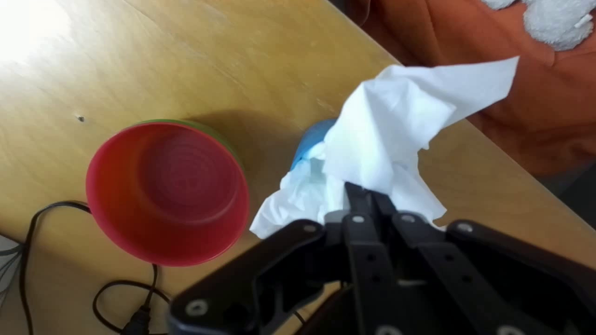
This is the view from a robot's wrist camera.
**From this vantage point, how far off is the spot at pixel <336, 167>? Round it.**
Depth: 16 centimetres.

**From this vantage point, how far off is the spot at pixel <34, 215>? Round it.**
Depth: 31 centimetres.

**From this vantage point, how far off is the red bowl at <186, 186>? Round it.**
Depth: 30 centimetres.

**From this vantage point, how far off is the crumpled white tissue at <386, 125>? Round it.**
Depth: 16 centimetres.

**From this vantage point, how far off is the spot at pixel <250, 276>? Round it.**
Depth: 10 centimetres.

**From this vantage point, how far off is the spot at pixel <172, 42>? Round it.**
Depth: 26 centimetres.

**I'm wondering how far the spot at pixel <34, 215> is from the red bowl at <186, 186>. Round it.**
I'd say 14 centimetres.

